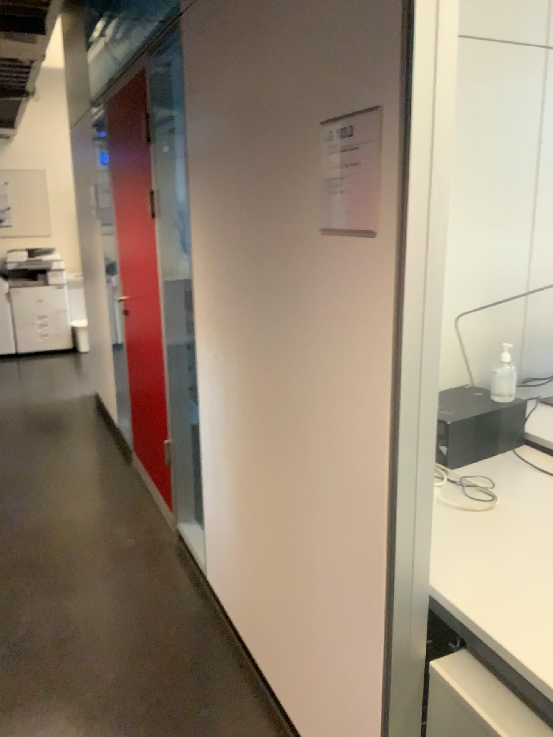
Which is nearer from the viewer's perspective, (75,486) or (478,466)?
(478,466)

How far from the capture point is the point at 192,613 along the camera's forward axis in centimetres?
242

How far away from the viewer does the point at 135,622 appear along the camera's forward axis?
2.38 meters

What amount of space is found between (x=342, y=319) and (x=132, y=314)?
2.03 m

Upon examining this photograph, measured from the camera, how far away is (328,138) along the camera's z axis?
1.21 metres

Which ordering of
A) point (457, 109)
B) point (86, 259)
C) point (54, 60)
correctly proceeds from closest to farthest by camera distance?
point (457, 109) → point (54, 60) → point (86, 259)

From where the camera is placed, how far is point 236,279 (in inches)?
70.0

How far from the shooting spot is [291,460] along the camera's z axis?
156 centimetres

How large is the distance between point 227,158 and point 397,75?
0.79 metres

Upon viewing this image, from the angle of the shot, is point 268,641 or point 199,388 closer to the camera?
point 268,641

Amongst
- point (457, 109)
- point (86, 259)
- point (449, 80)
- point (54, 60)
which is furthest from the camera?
point (86, 259)

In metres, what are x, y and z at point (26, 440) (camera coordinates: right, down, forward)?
(-1.73, 0.56, 4.30)

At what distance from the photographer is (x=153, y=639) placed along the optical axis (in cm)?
228

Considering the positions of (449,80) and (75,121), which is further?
(75,121)

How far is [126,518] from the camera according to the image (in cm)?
319

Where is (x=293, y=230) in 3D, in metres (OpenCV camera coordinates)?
(0.04, -0.29, 1.40)

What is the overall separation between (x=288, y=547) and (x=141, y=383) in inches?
66.9

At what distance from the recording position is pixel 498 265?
8.78 ft

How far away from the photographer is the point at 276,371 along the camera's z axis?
5.19ft

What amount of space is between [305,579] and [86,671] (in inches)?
41.6

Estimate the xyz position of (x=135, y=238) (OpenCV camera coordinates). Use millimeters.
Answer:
(-650, -565, 2877)

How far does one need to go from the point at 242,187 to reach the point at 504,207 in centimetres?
141

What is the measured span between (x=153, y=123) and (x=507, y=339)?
171 cm
